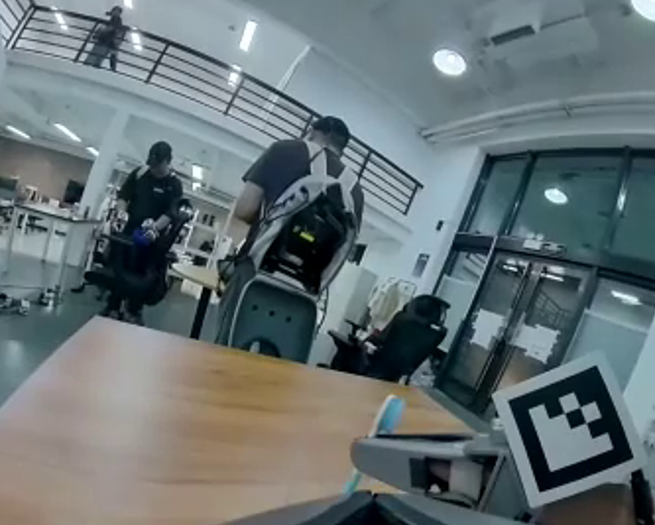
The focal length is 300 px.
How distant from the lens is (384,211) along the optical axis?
19.638ft

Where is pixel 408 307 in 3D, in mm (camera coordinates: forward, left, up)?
(1633, -455, -245)

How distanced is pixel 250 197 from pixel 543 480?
1216 millimetres

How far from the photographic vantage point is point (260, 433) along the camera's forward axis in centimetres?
40.2

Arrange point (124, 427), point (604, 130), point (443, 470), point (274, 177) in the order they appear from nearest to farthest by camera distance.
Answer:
1. point (443, 470)
2. point (124, 427)
3. point (274, 177)
4. point (604, 130)

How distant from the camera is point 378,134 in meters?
6.038

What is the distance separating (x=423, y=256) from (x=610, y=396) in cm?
574.4

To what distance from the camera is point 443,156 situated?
6.162 m

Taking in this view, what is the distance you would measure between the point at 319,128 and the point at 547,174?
4795mm

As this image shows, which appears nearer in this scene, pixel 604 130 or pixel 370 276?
pixel 604 130

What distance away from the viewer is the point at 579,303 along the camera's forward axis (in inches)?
121.65

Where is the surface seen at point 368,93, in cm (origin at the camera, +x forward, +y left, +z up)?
(595.2, -74.5, 345.2)

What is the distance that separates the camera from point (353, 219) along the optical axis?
3.795ft

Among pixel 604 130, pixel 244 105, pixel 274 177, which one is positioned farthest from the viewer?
pixel 244 105

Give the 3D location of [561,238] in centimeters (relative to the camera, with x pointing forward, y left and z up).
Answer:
(370.8, -337.4, 54.6)

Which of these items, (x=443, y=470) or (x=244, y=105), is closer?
(x=443, y=470)

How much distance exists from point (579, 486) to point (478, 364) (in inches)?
183.48

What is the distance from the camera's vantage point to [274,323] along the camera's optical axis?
3.558 ft

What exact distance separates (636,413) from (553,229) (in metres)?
2.929

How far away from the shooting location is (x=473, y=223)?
5325 millimetres

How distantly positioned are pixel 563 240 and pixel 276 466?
486.7cm

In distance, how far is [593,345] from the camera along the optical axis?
2767 mm
